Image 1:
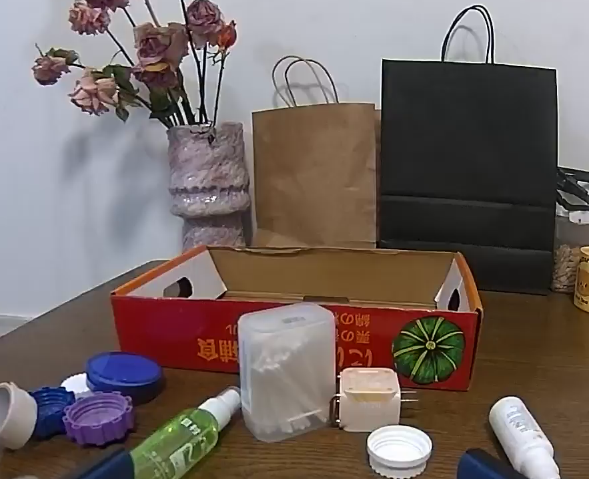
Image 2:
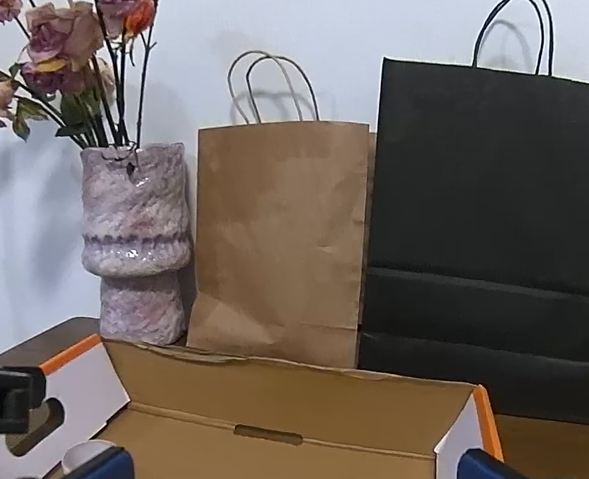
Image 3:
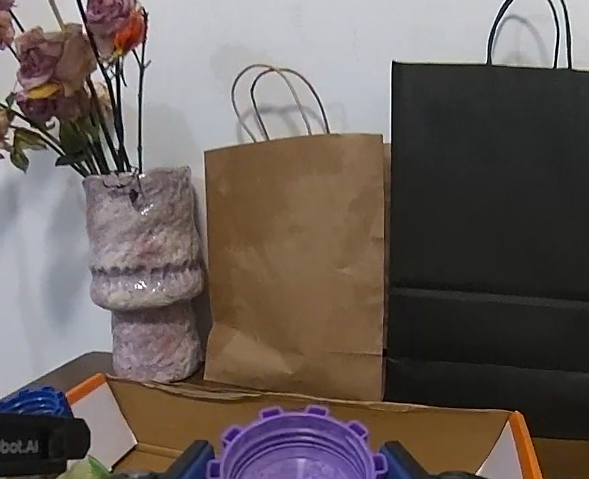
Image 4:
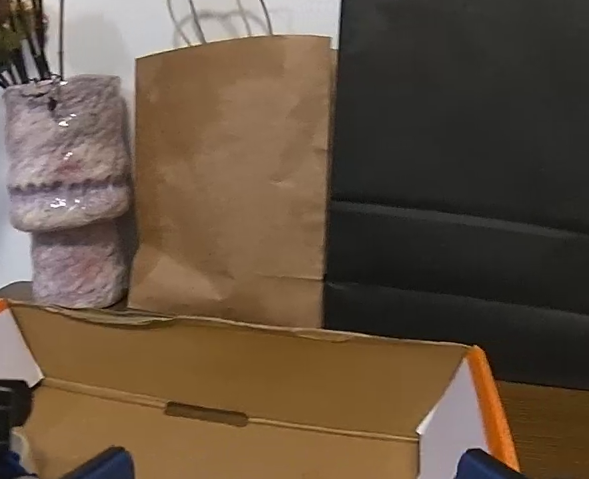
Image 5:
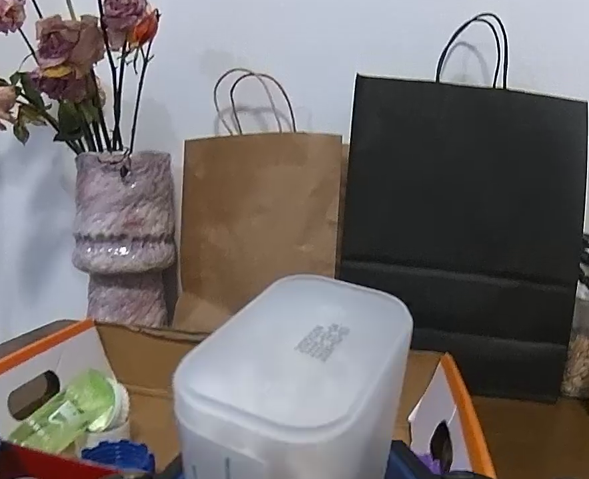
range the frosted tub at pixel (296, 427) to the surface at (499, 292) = 44.7 centimetres
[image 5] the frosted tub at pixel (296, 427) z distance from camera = 7.9 centimetres
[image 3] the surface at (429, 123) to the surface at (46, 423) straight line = 36.7 centimetres
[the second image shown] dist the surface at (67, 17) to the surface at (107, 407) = 36.9 centimetres
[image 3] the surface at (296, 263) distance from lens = 49.4 centimetres
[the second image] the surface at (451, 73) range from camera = 42.5 centimetres
